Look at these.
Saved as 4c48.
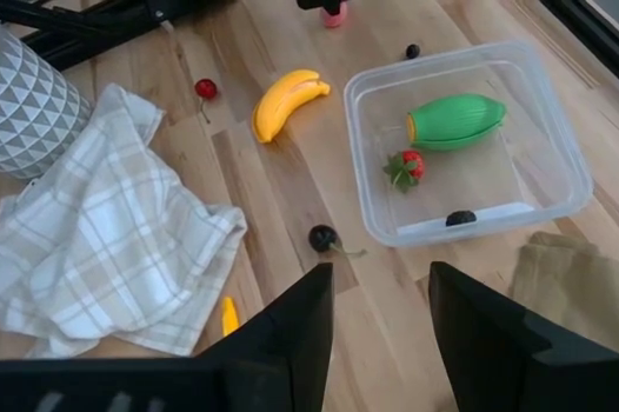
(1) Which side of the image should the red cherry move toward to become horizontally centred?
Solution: right
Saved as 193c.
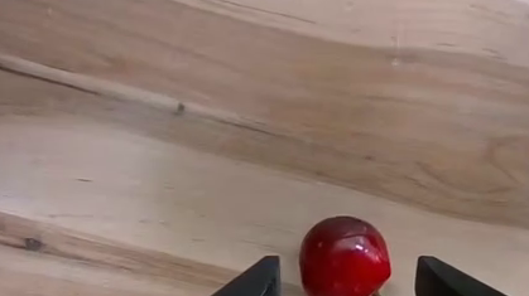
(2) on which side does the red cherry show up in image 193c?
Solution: right
